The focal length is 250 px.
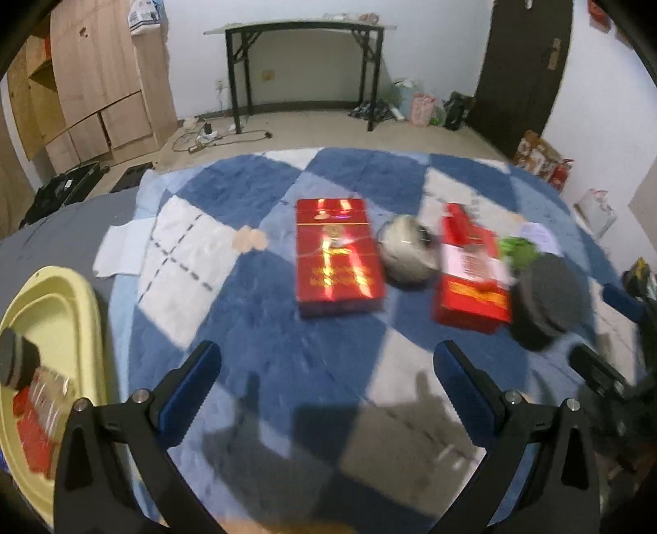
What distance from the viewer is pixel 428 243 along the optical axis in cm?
16.5

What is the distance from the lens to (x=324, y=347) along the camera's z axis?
0.524 feet

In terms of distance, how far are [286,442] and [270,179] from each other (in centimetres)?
23.3

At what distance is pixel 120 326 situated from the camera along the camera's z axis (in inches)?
6.10

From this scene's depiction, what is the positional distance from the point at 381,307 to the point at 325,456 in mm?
107

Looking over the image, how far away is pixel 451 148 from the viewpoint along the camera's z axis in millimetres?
1443

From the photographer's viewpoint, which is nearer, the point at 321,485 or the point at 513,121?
the point at 321,485

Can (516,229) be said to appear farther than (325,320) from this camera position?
Yes

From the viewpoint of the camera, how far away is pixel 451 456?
11.7cm

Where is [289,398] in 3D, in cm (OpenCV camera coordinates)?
(-2.2, 7.9, 14.2)

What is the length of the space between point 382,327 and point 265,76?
1.973 metres

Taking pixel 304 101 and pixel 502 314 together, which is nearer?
pixel 502 314

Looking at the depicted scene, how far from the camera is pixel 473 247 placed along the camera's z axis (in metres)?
0.172

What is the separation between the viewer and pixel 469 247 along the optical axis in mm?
172

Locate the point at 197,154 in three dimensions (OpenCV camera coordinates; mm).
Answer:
(-746, -678, 1229)

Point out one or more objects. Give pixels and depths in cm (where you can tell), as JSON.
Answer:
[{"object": "flat red box", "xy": [337, 257], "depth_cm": 16.6}, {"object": "grey round tin", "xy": [407, 251], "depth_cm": 15.9}, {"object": "yellow tray", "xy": [88, 312]}]

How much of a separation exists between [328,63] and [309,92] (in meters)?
0.288

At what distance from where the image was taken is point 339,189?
0.239m
